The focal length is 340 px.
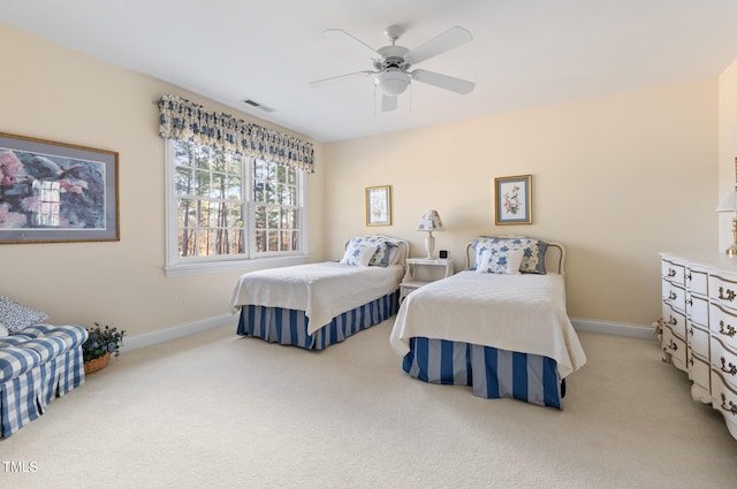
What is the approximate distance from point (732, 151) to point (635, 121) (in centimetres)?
86

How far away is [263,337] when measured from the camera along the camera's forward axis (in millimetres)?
3514

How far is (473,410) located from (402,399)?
458mm

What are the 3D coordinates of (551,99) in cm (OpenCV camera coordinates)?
(204, -162, 375)

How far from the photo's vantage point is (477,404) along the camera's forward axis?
2.19 m

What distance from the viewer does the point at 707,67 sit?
304 centimetres

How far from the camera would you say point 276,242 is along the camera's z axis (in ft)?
15.8

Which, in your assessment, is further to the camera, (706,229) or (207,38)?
(706,229)

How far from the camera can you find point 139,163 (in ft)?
10.7

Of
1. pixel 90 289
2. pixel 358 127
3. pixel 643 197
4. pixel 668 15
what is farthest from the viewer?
pixel 358 127

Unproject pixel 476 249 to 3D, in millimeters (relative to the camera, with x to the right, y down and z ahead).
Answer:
(1295, 55, 4039)

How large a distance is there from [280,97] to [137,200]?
1.80m

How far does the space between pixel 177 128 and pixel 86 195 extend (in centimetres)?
106

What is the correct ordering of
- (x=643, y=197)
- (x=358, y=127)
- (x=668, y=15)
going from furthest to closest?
(x=358, y=127) > (x=643, y=197) > (x=668, y=15)

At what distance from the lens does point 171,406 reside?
217 centimetres

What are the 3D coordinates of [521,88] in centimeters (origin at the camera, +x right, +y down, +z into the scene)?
(156, -160, 344)

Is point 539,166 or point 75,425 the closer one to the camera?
point 75,425

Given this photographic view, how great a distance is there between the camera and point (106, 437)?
1.84m

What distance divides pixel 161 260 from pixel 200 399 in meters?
1.78

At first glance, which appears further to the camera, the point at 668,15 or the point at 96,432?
the point at 668,15

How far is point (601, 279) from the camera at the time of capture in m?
3.72

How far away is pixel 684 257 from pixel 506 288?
1181mm

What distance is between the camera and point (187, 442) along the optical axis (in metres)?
1.80
